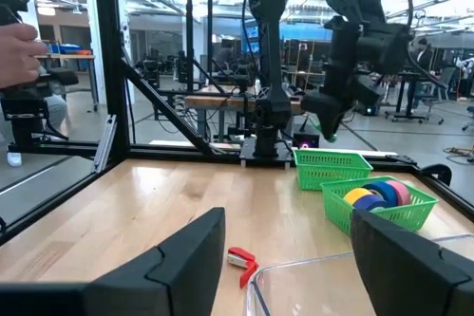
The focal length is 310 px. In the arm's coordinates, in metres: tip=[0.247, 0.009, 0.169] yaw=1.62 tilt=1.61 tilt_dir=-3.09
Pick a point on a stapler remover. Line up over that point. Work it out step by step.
Stapler remover: at (241, 261)
Where the gripper would land: below the picture
Gap right in the picture ≈ -0.030 m
Gap up in the picture ≈ 0.228 m
Picture right, in the arm's axes = (cos(yaw), sin(yaw)) = (cos(1.62), sin(1.62)) = (-0.049, 0.999)
Picture up, in the arm's axes = (-sin(yaw), cos(yaw)) = (-0.999, -0.049)
Move = gap right · picture right + gap up · picture up = -0.030 · (-0.049, 0.999) + 0.228 · (-0.999, -0.049) = (-0.226, -0.041) m
Target = tip + move = (0.247, 0.009) + (-0.226, -0.041) = (0.021, -0.032) m
Distance to move = √((-0.226)² + (-0.041)²) = 0.230 m
Lined up already (within 0.02 m)? 0.230 ≥ 0.02, so no
